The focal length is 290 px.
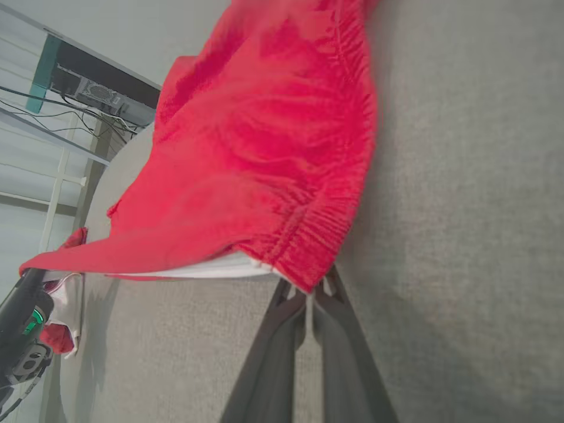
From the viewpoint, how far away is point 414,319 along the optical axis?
0.104m

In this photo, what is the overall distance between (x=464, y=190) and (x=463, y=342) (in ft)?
0.177

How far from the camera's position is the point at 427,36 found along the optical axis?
13.8 centimetres

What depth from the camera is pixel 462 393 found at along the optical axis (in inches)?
3.45

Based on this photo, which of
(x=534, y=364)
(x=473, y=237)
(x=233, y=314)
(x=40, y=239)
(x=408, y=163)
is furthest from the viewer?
(x=40, y=239)

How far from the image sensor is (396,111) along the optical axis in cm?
13.6

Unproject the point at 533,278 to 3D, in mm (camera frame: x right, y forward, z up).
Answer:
(78, 83, -21)

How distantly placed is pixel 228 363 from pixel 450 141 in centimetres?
15.9

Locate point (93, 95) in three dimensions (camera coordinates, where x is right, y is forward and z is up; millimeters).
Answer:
(-639, 1016, 395)

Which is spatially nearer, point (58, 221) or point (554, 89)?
point (554, 89)

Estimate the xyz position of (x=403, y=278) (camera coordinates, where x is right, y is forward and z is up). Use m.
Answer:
(0.048, 0.111, -0.027)

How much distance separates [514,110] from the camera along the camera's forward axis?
0.326ft

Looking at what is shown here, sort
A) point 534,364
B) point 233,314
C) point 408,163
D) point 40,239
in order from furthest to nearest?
1. point 40,239
2. point 233,314
3. point 408,163
4. point 534,364

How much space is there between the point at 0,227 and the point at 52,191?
0.964 feet

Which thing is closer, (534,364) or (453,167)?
(534,364)

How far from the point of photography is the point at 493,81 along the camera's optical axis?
0.108 m

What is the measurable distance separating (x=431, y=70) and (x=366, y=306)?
11.2cm

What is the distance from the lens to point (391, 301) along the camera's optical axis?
0.367 feet

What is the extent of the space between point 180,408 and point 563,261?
21.3cm

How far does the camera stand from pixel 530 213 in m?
0.087

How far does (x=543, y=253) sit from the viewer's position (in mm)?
82

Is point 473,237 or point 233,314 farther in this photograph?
point 233,314

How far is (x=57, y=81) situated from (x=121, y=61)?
0.491 metres
